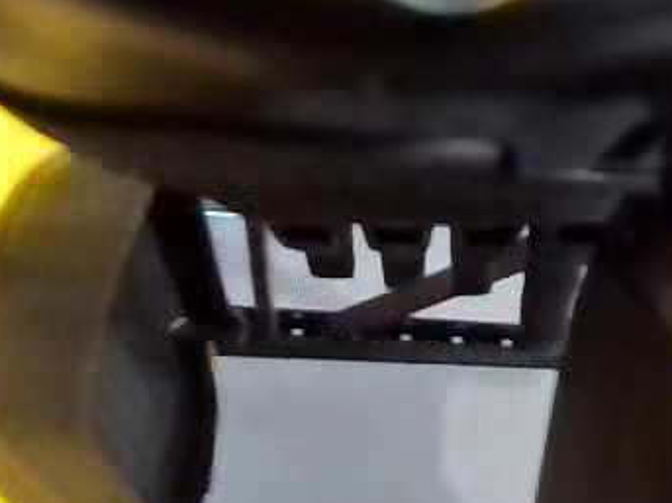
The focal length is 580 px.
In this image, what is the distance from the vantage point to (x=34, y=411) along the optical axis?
0.198m

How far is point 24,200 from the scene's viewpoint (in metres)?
0.223

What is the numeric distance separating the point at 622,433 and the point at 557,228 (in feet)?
0.115

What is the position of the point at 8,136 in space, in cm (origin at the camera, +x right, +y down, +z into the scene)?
(-10.9, -3.7, 23.1)

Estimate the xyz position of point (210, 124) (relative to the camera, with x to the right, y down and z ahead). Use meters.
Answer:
(-0.011, -0.011, 0.058)

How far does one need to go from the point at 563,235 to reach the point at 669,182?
0.097ft

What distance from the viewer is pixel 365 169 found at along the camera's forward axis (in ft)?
0.199

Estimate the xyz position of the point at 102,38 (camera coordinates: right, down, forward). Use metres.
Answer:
(-0.018, -0.016, 0.053)

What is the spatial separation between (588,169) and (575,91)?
1.1cm

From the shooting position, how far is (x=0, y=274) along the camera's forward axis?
20.7cm

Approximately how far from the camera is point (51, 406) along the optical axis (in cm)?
19.7

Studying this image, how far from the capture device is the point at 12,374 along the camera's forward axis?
0.198 meters

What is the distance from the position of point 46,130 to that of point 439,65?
0.039 meters

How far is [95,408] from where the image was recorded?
0.659 feet

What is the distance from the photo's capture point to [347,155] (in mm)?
59

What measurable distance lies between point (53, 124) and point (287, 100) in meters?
0.023

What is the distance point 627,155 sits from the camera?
5.3cm
